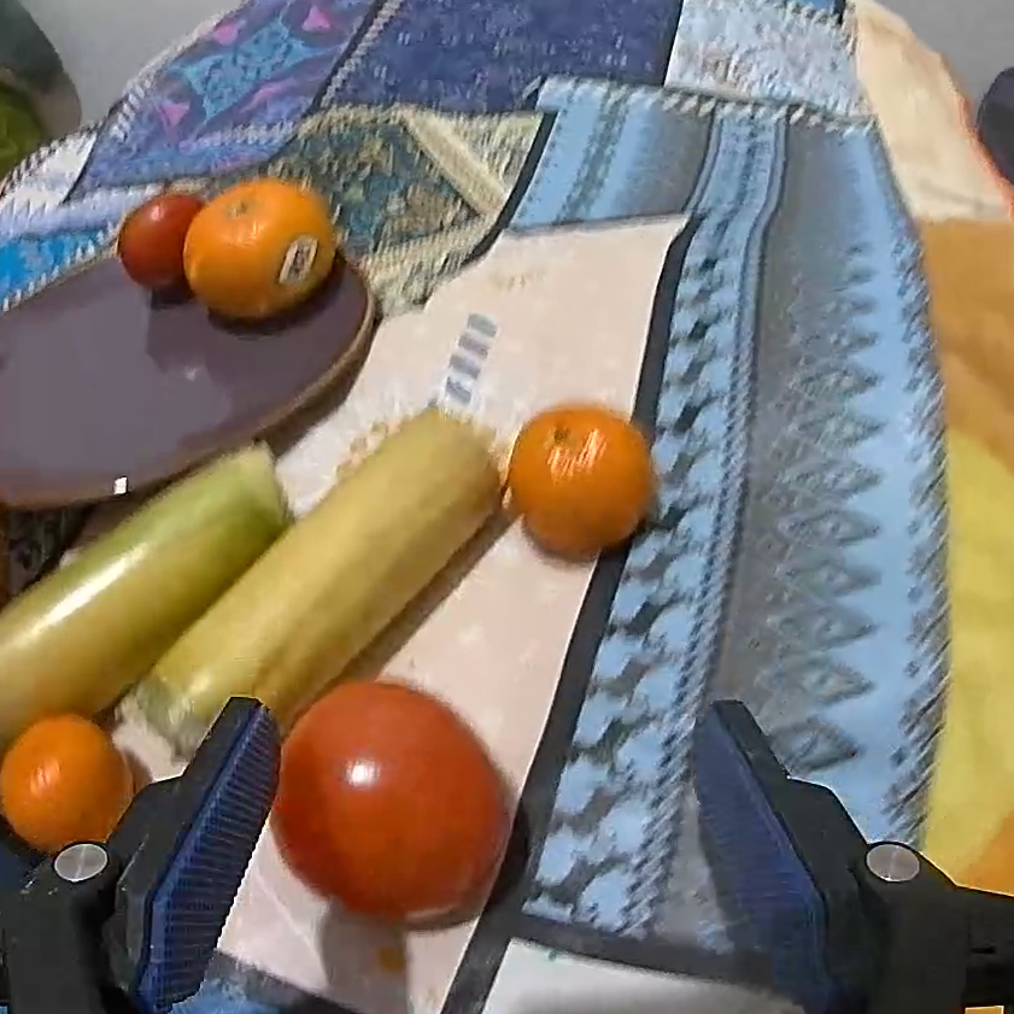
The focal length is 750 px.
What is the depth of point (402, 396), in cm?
24.2
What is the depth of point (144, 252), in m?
0.288
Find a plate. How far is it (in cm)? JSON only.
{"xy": [104, 387], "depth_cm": 27.0}
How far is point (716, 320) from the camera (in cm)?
21.1
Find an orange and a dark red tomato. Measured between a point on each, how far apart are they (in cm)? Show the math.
Orange: at (579, 464), depth ≈ 17.4 cm
Dark red tomato: at (392, 818), depth ≈ 12.2 cm
Offset across the image ≈ 7.6 cm
Depth offset = 17.4 - 12.2 = 5.2 cm
Straight-line distance = √(offset across the image² + depth offset²) = √(7.6² + 5.2²) = 9.2 cm
